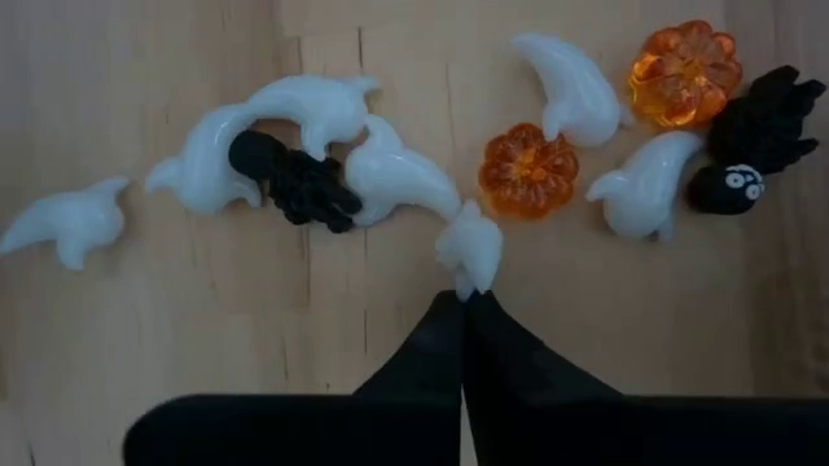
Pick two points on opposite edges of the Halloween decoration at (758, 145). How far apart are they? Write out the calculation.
Actual span ≈ 1.8 cm
Edges: (725, 109), (781, 170)
Apparent span = √((781 − 725)² + (170 − 109)²) = 83 px
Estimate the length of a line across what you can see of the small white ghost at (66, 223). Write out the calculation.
Actual span ≈ 1.9 cm
Edges: (58, 195), (80, 269)
Apparent span = √((80 − 58)² + (269 − 195)²) = 77 px
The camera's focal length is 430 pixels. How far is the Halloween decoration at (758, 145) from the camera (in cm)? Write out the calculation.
Depth = focal length × actual span / apparent span = 430 × 1.8 / 83 = 9.3 cm
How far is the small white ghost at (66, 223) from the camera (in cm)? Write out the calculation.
Depth = focal length × actual span / apparent span = 430 × 1.9 / 77 = 10.6 cm
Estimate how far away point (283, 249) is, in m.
0.106
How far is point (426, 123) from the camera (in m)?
0.103
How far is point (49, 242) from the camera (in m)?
0.109
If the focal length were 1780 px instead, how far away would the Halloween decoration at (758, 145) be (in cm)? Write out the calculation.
Depth = focal length × actual span / apparent span = 1780 × 1.8 / 83 = 38.6 cm
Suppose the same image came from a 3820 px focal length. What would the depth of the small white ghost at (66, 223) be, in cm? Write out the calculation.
Depth = focal length × actual span / apparent span = 3820 × 1.9 / 77 = 94.3 cm
